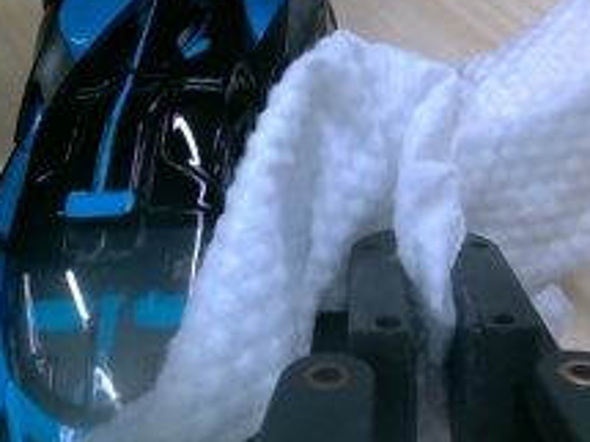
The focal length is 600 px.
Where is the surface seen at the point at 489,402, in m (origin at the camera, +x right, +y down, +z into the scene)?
(0.022, 0.020, 0.064)

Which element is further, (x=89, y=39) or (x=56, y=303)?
(x=89, y=39)

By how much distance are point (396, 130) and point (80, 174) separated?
53 mm

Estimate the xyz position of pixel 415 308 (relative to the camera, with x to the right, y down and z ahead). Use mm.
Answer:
(16, 12, 78)

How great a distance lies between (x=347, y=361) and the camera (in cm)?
6.2

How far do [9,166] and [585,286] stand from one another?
115 mm

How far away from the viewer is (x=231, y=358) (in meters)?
0.070

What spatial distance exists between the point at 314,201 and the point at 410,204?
0.53 inches

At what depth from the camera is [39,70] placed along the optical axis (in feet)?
0.446

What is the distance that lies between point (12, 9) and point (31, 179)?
0.366 ft

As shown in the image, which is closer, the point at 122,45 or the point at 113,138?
the point at 113,138

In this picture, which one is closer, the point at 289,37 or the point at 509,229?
the point at 509,229

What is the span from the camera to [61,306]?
101mm

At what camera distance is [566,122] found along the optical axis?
8.5cm

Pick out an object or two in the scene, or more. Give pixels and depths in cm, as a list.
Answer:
- white wipe [445,152]: 8.8 cm

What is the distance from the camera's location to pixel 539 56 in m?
0.097

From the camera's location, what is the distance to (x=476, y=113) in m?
0.093

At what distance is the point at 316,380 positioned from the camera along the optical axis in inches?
2.39
